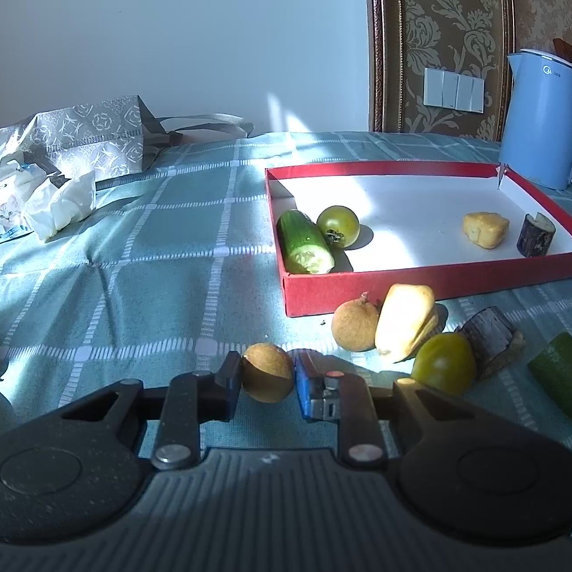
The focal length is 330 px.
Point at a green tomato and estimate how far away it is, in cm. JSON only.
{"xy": [339, 225], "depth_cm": 24.1}
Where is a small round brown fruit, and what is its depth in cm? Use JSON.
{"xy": [267, 372], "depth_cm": 13.4}
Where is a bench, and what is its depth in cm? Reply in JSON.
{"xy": [148, 247], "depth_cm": 28.5}
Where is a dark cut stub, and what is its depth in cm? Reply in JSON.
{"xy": [536, 236], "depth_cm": 21.9}
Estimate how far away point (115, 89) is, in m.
0.61
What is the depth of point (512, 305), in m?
0.20
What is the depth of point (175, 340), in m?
0.19
